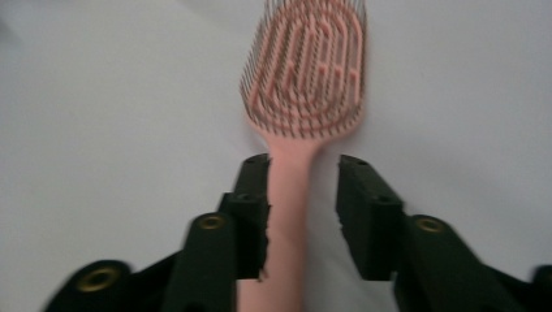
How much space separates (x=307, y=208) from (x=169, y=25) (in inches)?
7.10

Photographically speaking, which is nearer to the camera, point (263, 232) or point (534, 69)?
point (263, 232)

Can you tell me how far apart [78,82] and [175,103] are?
0.08 m

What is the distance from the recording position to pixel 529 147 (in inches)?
5.80

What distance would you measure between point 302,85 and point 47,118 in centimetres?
17.7

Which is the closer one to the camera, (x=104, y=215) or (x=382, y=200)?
(x=382, y=200)

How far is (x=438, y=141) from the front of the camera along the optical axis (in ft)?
0.51

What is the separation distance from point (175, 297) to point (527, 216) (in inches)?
6.34

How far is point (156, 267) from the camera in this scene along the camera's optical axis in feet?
0.20

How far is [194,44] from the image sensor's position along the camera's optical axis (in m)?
0.21

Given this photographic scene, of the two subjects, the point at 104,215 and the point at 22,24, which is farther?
the point at 22,24

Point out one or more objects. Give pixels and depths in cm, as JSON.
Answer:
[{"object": "pink hairbrush", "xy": [302, 98], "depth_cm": 16.7}]

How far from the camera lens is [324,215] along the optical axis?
0.472ft

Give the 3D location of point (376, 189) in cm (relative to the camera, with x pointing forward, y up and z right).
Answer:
(7.8, -0.9, 2.8)

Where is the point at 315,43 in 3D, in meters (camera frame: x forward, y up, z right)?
(0.186, 0.074, 0.027)

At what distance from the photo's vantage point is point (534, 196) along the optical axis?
137 mm

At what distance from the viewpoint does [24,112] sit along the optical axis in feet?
0.66

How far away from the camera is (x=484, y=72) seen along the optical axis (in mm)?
170
